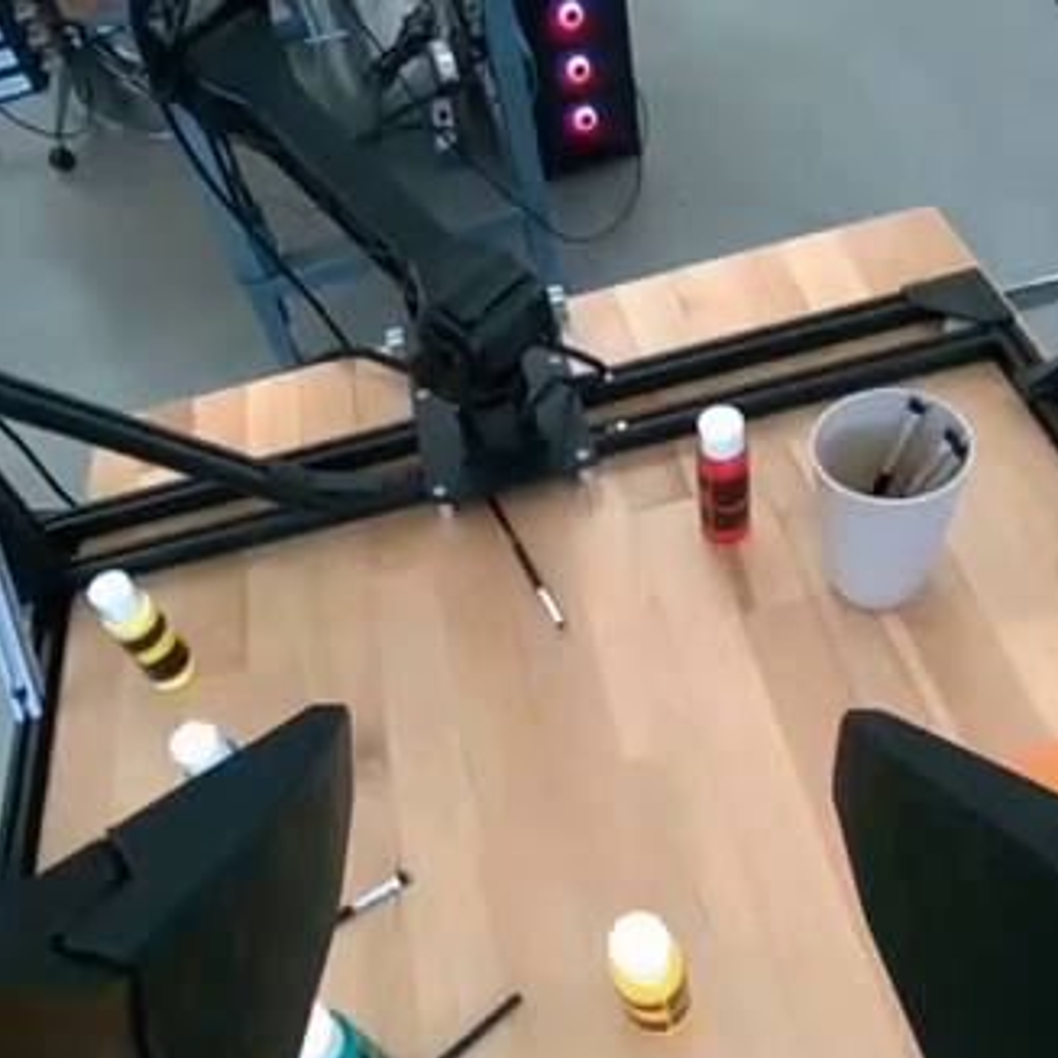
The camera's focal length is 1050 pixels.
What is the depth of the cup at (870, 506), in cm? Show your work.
True span ≈ 12.8 cm
Opposite edges: (840, 593), (911, 391)
Span in the image = √((911 - 840)² + (593 - 391)²) = 214 px
Distance = focal length · true span / span in the image = 1050 · 12.8 / 214 = 62.8 cm
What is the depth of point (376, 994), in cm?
57.1
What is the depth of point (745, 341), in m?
0.803
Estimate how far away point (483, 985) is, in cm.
56.2
